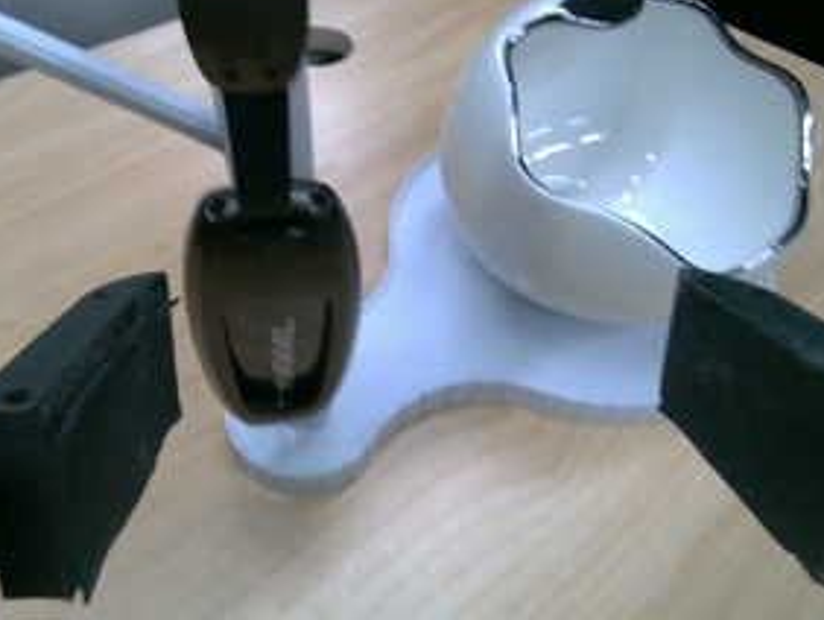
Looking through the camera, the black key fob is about 144 millimeters away.
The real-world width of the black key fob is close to 42 millimeters.
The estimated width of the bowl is 119 millimeters.
